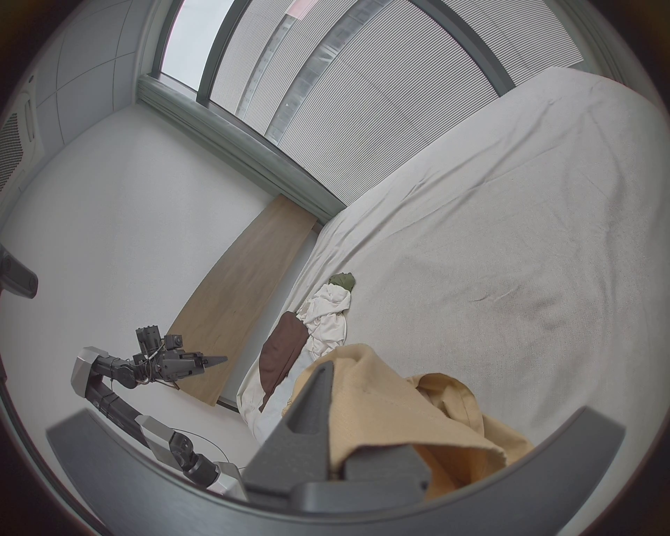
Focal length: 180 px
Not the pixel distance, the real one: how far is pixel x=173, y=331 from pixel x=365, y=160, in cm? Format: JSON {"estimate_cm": 155.4}
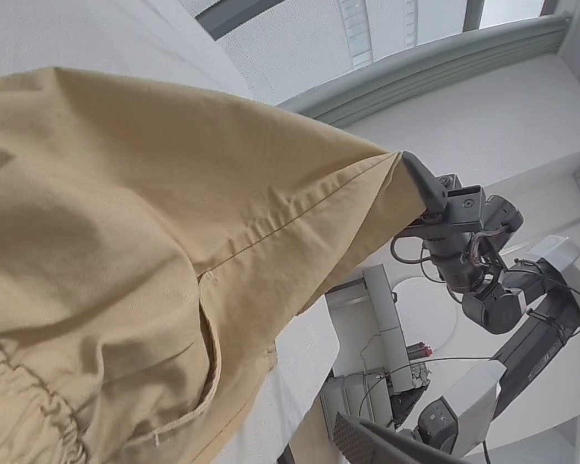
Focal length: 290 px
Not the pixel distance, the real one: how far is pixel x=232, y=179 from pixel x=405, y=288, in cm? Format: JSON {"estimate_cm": 259.7}
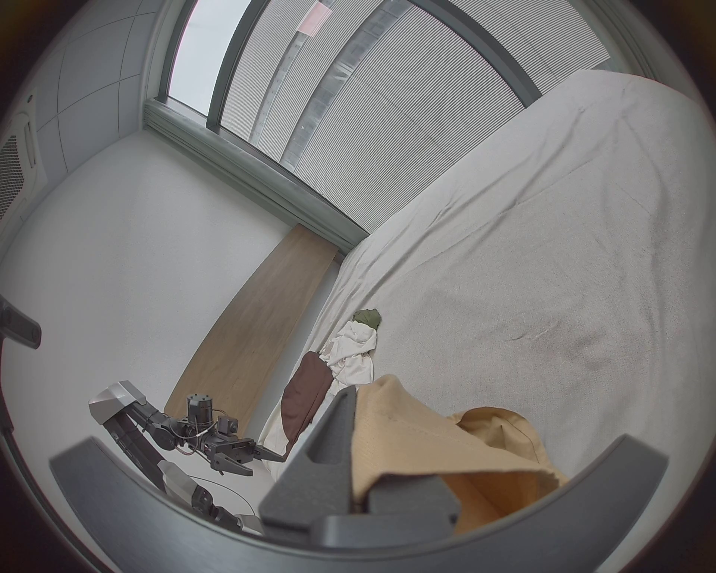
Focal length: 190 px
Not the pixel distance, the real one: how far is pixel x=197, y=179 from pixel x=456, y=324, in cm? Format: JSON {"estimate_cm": 190.4}
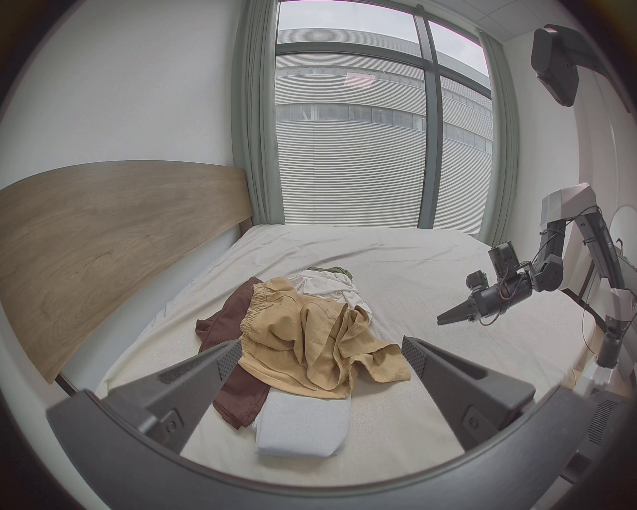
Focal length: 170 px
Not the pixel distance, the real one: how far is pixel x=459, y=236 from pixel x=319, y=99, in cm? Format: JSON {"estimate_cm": 165.3}
